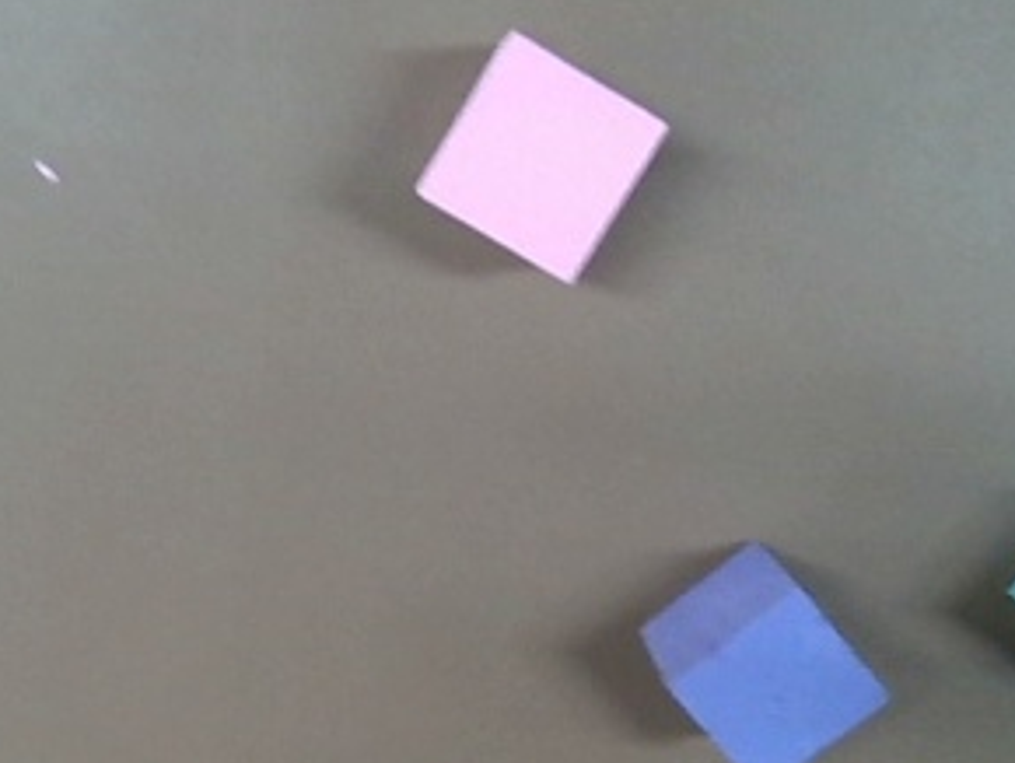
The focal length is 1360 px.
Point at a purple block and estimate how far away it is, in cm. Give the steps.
Location: (750, 659)
Edge pixels: (694, 589), (826, 748)
Size in the image = sqrt((826 - 694)^2 + (748 - 589)^2) = 207 px
Real size: about 7.7 cm
Depth = focal length * real size / size in the image = 1360 * 7.7 / 207 = 50.6 cm
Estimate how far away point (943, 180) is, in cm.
49.9
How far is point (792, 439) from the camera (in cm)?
52.9
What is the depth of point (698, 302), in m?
0.517
